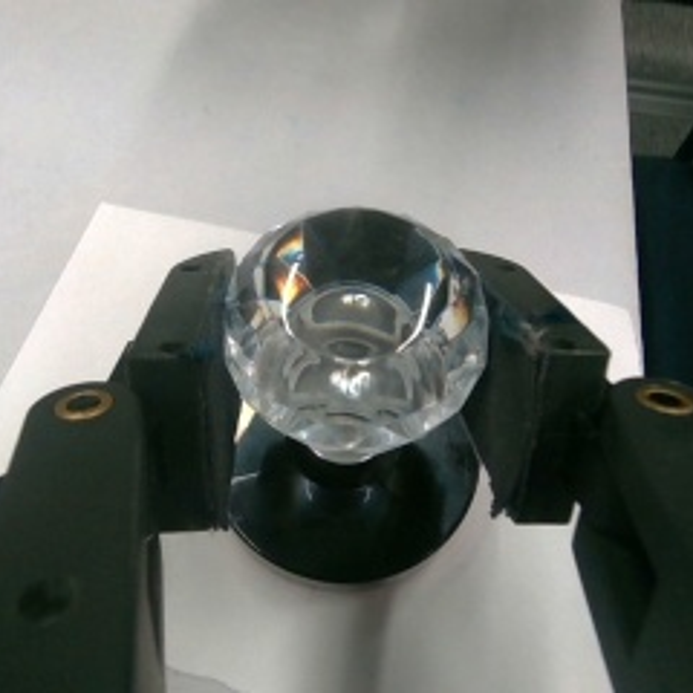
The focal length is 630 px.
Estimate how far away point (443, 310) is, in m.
0.08
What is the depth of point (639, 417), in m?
0.07
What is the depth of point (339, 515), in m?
0.10
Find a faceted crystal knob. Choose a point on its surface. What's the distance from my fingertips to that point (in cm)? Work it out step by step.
Where the fingertips would meet: pixel (340, 320), depth ≈ 10.8 cm
Faceted crystal knob: pixel (373, 313), depth ≈ 8.1 cm
Ahead = object depth − fingertip depth = 8.1 − 10.8 = -2.7 cm
Right of the fingertips ≈ 0.3 cm
Down from the fingertips ≈ 0.0 cm
Total distance = √(ahead² + right² + down²) = √((-2.7)² + 0.3² + 0.0²) = 2.7 cm
